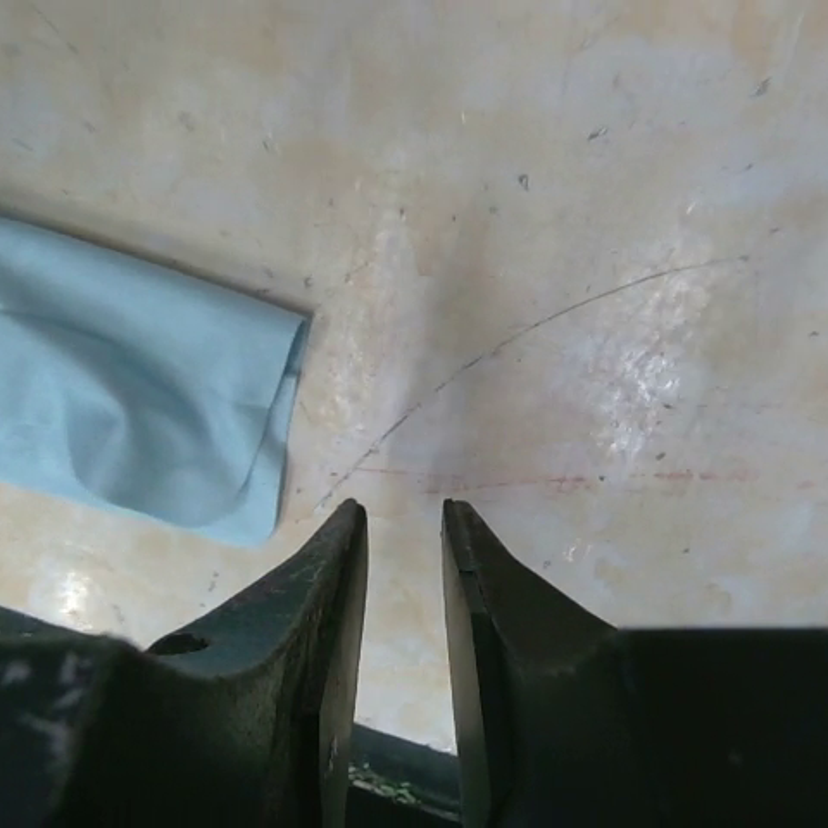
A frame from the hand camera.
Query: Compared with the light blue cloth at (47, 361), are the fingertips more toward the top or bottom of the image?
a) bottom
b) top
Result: a)
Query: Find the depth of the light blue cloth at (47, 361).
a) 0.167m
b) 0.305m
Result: a)
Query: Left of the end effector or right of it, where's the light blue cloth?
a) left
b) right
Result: a)
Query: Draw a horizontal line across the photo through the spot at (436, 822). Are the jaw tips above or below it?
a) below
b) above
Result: b)
